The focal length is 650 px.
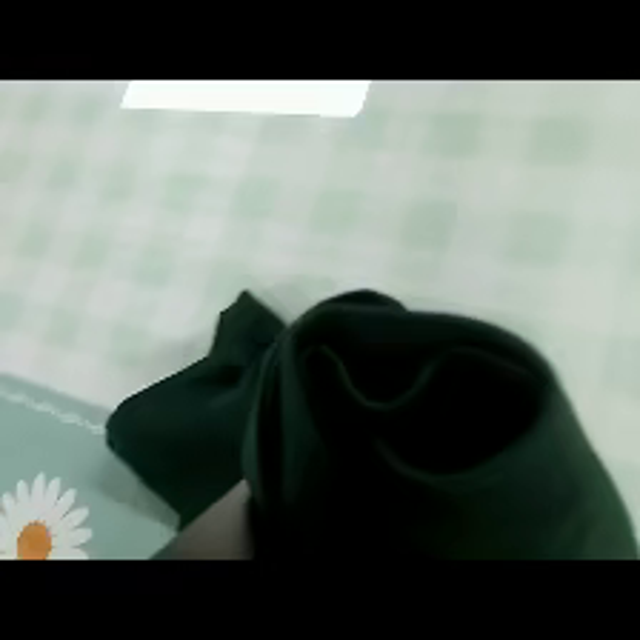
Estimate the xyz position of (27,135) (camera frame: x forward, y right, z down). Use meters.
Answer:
(0.717, -0.274, -0.240)

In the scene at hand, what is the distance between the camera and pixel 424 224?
0.50 m

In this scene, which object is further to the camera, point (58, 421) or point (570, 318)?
point (58, 421)

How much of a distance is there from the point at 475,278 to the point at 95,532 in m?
0.36

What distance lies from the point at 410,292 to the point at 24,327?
1.257ft

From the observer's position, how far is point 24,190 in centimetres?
69.8

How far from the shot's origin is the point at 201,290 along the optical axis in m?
0.57

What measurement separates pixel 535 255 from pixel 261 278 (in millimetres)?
214

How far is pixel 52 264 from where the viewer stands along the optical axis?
2.141 ft

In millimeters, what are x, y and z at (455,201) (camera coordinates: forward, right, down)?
(498, 135, -117)

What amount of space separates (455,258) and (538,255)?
57 millimetres

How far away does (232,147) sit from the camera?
0.60 m

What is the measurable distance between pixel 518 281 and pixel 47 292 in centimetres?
43.8

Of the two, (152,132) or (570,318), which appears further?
(152,132)

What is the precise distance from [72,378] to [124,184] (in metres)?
0.20

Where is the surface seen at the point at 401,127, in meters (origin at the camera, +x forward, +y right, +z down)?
(0.539, 0.102, -0.188)

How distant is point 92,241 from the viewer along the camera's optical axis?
2.097 feet

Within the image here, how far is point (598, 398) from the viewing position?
16.32 inches

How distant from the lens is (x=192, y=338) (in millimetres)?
559

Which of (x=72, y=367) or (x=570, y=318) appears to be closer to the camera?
(x=570, y=318)

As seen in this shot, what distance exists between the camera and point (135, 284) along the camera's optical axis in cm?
60.3
